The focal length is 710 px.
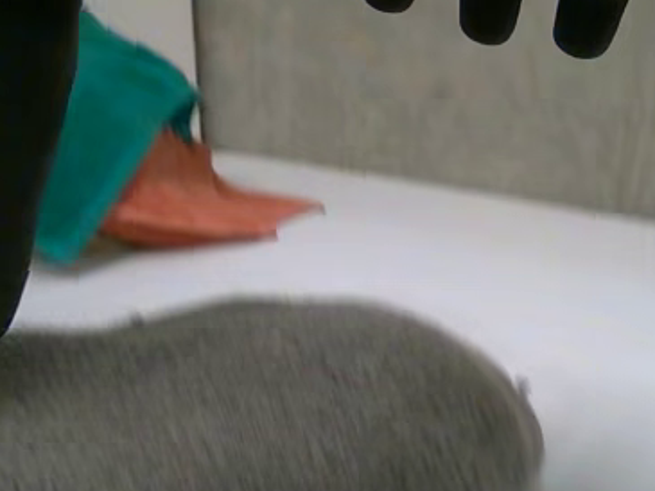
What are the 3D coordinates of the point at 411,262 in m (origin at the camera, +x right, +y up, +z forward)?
(0.061, -0.013, 0.509)

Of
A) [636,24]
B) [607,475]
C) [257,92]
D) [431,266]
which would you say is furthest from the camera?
[257,92]

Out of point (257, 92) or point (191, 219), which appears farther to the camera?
point (257, 92)

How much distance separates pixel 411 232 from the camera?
0.59 metres

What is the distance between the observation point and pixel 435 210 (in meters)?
0.66

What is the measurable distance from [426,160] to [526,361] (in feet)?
1.46

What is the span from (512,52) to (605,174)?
0.483 feet

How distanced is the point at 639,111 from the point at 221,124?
54.2 centimetres

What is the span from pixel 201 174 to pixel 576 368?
37.8 centimetres

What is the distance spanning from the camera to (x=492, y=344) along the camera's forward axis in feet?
1.24

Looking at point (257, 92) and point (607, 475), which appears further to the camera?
point (257, 92)

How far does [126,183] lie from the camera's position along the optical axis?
498mm

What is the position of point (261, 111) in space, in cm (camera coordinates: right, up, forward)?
(-8.3, 16.8, 91.4)

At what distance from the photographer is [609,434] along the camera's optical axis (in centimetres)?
29.1

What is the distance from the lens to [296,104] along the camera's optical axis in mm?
873

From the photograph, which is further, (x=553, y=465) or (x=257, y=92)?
(x=257, y=92)

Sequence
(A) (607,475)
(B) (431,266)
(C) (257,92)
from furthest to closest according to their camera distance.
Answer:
1. (C) (257,92)
2. (B) (431,266)
3. (A) (607,475)

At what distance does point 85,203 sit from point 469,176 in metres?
0.41

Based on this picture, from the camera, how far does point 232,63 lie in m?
0.93

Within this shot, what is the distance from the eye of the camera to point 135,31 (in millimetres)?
880

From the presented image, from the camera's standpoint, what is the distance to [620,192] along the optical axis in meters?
0.65

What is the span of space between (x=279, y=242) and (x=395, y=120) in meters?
0.29

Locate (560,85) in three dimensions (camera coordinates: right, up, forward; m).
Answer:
(0.218, 0.150, 0.661)
